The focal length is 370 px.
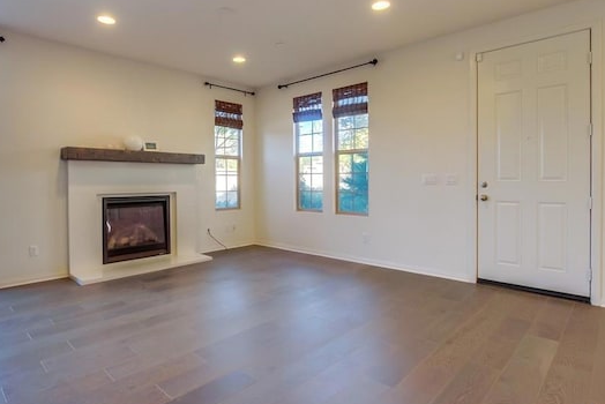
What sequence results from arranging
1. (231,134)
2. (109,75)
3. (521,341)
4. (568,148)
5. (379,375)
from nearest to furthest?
1. (379,375)
2. (521,341)
3. (568,148)
4. (109,75)
5. (231,134)

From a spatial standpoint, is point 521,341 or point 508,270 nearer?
point 521,341

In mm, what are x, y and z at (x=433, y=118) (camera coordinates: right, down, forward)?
(1472, -952, 4267)

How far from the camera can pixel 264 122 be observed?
20.0ft

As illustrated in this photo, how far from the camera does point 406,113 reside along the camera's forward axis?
14.7ft

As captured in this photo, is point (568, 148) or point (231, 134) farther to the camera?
point (231, 134)

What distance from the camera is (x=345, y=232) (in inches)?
203

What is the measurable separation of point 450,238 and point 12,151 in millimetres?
4795

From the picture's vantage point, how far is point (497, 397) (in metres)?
1.97

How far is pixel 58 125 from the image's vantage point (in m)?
4.03

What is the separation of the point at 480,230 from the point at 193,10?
3.60 metres

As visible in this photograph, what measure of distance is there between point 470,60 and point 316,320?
3.09 meters

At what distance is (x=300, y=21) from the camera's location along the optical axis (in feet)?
11.9

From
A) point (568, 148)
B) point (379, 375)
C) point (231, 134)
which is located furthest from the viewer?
point (231, 134)

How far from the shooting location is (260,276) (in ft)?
14.0

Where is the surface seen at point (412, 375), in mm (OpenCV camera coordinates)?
(608, 963, 2152)

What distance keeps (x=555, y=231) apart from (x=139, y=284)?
4134mm

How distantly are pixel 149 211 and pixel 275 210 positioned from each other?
2.04 m

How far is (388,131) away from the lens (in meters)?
4.65

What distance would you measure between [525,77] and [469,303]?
220 centimetres

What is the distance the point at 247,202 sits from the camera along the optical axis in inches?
244

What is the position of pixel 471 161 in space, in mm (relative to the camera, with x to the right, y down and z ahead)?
(1768, -437, 4013)

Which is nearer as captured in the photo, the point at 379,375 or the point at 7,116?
the point at 379,375
